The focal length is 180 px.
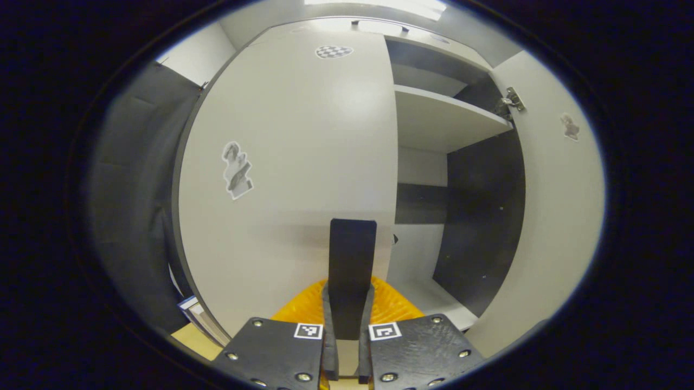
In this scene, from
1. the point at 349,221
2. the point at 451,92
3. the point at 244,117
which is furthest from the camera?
the point at 451,92

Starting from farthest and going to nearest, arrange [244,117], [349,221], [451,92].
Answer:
[451,92]
[244,117]
[349,221]

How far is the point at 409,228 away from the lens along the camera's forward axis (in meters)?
0.441

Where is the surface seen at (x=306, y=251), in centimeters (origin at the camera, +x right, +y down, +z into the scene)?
(-3.5, 5.5, 14.5)

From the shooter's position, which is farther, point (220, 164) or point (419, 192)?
point (419, 192)

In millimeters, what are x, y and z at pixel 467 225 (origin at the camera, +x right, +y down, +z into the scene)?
(293, 77, 338)

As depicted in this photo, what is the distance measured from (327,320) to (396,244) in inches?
15.72

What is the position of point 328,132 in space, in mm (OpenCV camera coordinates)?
(-16, -65, 144)

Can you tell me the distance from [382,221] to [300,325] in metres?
0.111

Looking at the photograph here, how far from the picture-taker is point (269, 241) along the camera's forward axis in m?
0.144

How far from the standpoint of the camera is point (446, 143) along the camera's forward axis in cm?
34.9

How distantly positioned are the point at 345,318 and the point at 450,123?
0.340 metres

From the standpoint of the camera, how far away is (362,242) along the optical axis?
0.111 metres

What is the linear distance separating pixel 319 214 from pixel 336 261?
1.96 inches

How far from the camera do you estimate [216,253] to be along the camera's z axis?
0.144 metres

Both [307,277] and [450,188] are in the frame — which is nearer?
[307,277]

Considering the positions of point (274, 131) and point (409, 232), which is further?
point (409, 232)

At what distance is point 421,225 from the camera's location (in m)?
0.441

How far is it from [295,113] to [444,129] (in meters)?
0.272

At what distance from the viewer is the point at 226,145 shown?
0.143 meters

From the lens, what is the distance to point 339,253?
0.366 ft

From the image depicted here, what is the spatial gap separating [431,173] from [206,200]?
1.628 feet

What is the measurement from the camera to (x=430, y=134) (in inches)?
12.10
